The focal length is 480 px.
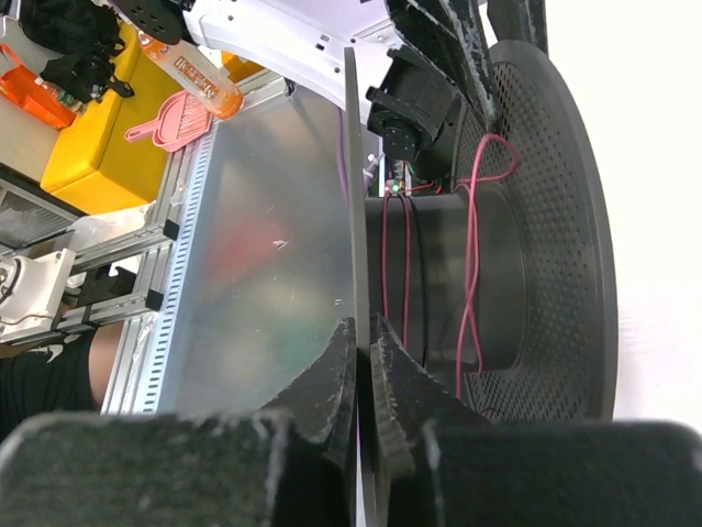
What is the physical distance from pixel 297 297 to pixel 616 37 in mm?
464

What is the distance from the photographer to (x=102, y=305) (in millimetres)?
772

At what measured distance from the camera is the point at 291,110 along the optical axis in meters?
0.76

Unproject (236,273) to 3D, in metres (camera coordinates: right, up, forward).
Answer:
(-0.159, -0.014, 0.670)

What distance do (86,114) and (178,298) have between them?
6.847ft

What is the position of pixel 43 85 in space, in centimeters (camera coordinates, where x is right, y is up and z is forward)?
(-145.0, 84.1, 229.3)

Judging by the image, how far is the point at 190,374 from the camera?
24.95 inches

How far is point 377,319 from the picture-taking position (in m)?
0.14

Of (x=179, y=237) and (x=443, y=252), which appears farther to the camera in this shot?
(x=179, y=237)

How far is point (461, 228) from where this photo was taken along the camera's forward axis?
0.19m

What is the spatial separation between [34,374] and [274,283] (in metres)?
0.63

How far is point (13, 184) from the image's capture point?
2.24 metres

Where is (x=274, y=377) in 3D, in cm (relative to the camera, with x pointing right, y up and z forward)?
(-8.9, -13.3, 55.6)

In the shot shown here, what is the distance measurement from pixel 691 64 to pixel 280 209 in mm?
501

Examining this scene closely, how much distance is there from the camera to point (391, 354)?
0.11 metres

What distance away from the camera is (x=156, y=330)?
70.9cm

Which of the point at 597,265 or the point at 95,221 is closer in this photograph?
the point at 597,265

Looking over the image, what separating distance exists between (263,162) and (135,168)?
181.6 centimetres

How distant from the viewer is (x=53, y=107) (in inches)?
91.08

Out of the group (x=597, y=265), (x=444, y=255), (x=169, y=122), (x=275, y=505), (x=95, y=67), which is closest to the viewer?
(x=275, y=505)

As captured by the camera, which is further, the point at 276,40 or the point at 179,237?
the point at 179,237

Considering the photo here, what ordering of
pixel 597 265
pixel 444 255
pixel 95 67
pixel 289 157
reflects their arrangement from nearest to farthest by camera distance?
pixel 597 265 < pixel 444 255 < pixel 289 157 < pixel 95 67

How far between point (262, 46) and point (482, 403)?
39.2 centimetres
